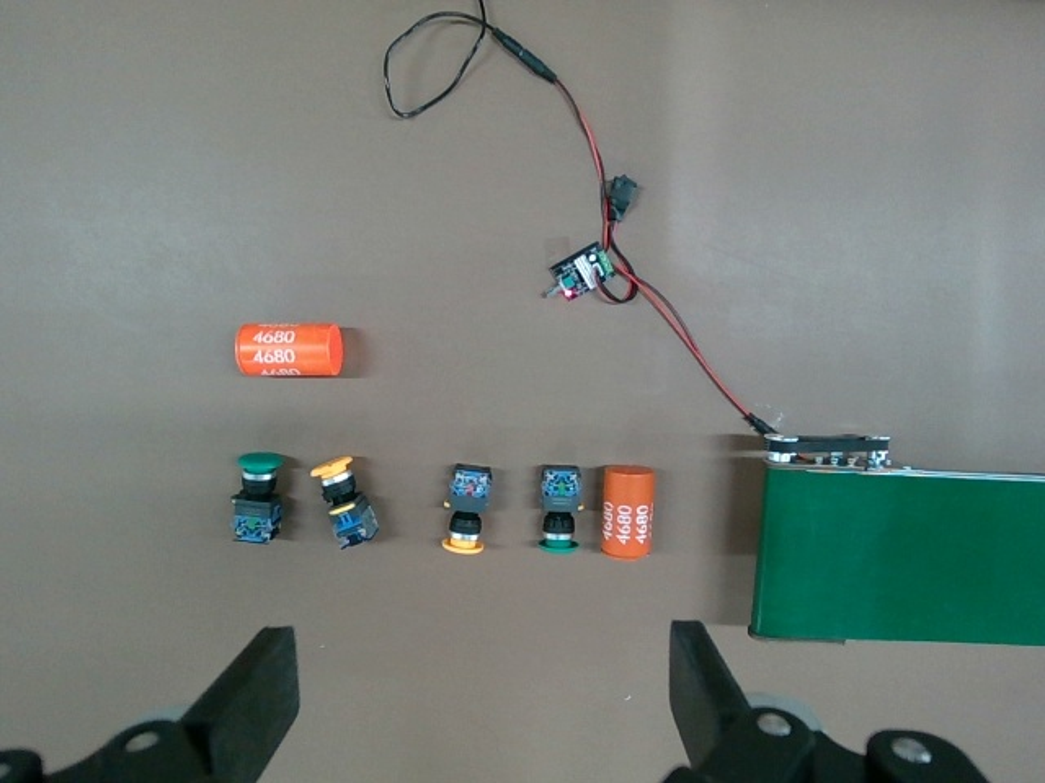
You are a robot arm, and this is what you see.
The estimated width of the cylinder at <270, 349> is 4.5 centimeters.
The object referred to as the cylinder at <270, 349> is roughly 8.9 centimeters long.
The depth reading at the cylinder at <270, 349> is 54.3 centimeters.
